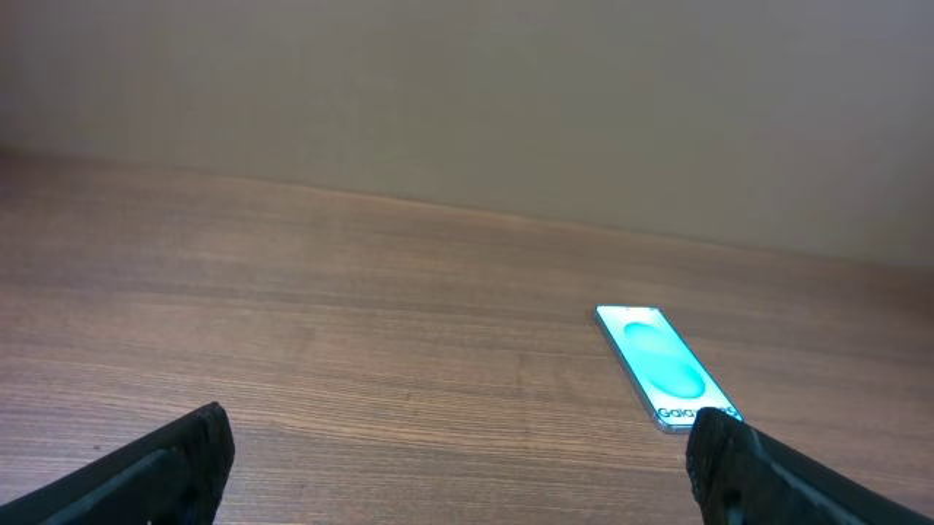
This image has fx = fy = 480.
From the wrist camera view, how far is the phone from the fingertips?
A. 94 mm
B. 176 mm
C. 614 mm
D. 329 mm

D. 329 mm

